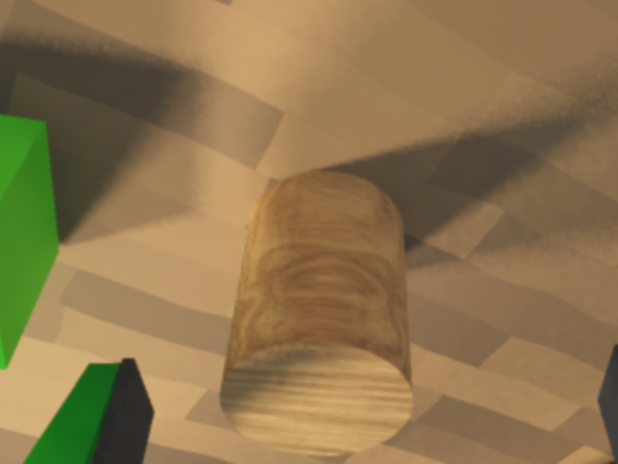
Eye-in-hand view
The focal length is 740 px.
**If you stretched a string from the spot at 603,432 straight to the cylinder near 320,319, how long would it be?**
Roughly 4.7 inches in a straight line.

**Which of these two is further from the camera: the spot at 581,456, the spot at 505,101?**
the spot at 581,456

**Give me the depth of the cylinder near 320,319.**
4.4 inches from the camera.

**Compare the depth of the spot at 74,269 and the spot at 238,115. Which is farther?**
The farther one is the spot at 74,269.

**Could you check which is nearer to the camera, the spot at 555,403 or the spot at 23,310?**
The spot at 23,310, by the look of it.

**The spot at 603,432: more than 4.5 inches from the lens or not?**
yep

